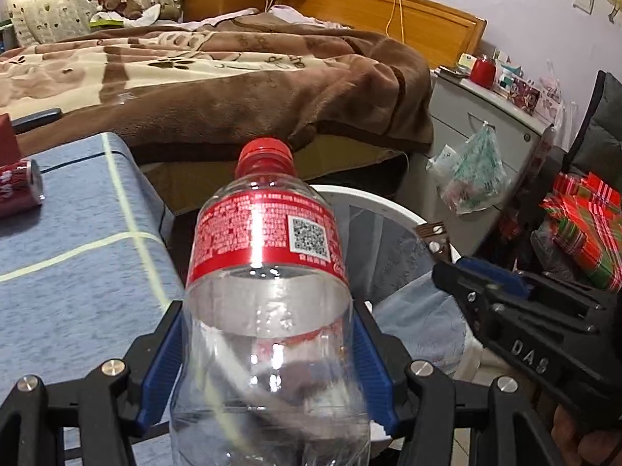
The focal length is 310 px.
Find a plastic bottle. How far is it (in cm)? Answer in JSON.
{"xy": [268, 405], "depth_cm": 7.7}
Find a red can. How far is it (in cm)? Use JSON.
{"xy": [6, 191], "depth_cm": 21.3}
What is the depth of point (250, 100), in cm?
62.7
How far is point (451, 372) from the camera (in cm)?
18.6
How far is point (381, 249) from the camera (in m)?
0.32
